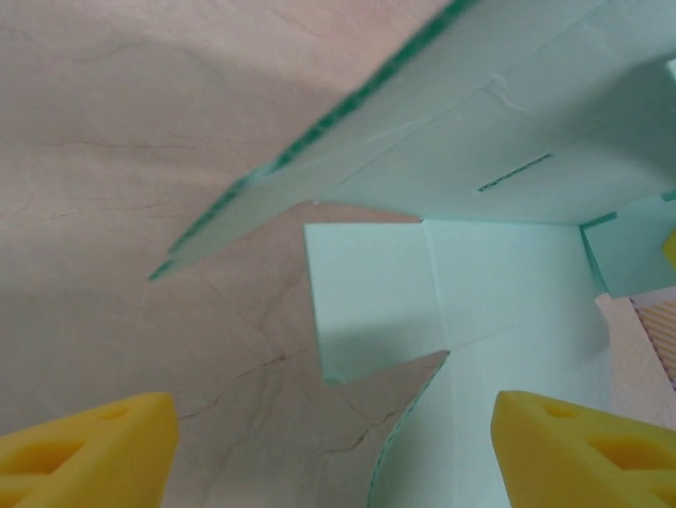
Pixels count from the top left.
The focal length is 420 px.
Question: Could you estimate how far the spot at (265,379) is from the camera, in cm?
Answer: 18.1 centimeters

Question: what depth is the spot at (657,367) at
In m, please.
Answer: 0.462 meters

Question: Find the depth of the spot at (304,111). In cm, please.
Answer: 27.2 centimeters

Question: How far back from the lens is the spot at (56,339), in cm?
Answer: 14.0 centimeters

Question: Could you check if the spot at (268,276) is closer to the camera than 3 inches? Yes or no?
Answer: no

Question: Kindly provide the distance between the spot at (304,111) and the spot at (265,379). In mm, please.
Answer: 173 millimeters

